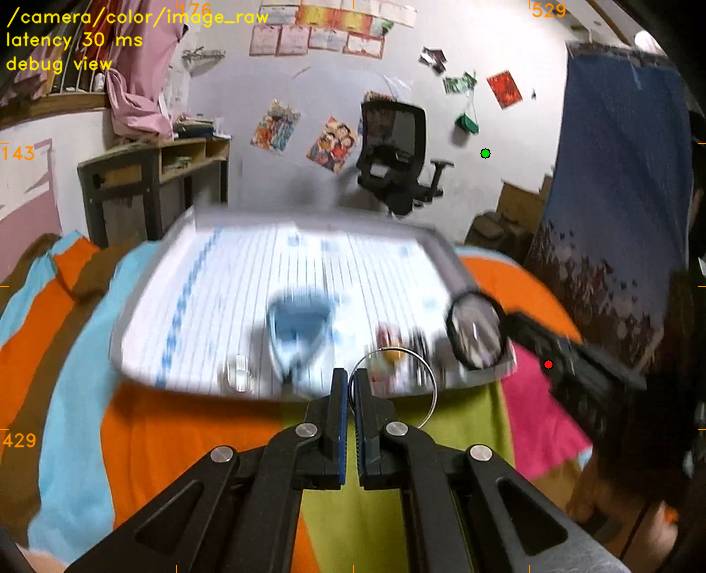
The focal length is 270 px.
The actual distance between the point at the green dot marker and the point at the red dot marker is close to 2.448 m.
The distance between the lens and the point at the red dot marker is 0.109 m.
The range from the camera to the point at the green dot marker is 1.847 m.
